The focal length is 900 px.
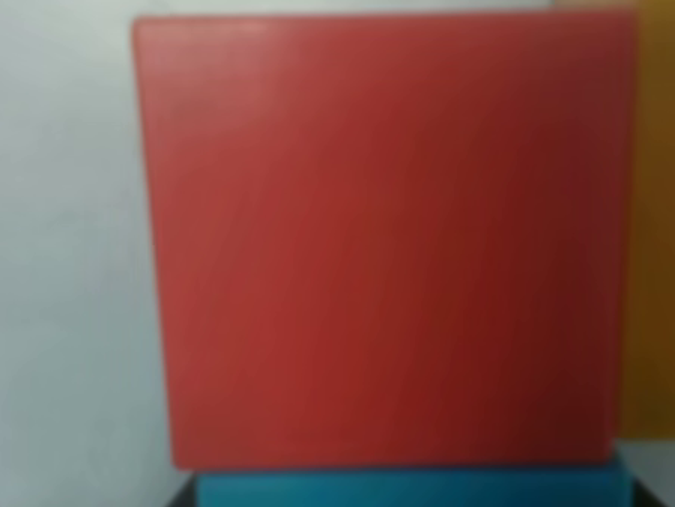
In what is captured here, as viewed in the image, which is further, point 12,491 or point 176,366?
point 12,491

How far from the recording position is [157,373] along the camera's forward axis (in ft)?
0.40

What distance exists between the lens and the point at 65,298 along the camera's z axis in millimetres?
118

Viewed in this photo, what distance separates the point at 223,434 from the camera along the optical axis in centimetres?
9.2

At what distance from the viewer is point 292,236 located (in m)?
0.09

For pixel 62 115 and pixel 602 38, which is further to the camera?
pixel 62 115

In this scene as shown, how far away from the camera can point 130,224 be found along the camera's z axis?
0.12m

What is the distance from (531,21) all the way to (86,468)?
8.3 centimetres

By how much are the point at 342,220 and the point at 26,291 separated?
5.3cm

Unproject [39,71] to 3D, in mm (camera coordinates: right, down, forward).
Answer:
(-36, -22, 111)

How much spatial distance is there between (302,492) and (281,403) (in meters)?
0.01

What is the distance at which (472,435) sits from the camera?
0.09 meters

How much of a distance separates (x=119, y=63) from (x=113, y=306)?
1.21 inches

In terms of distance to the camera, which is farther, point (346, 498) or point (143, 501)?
point (143, 501)

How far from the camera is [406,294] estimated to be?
3.43 inches

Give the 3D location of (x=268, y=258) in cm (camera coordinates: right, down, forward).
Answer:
(-0.7, 0.0, 8.6)

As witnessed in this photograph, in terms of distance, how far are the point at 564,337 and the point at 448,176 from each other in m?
0.02

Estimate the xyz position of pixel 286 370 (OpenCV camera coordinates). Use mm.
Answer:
(-5, 12, 90)

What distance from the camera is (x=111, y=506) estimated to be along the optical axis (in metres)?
0.12

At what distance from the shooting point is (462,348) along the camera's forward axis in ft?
0.29
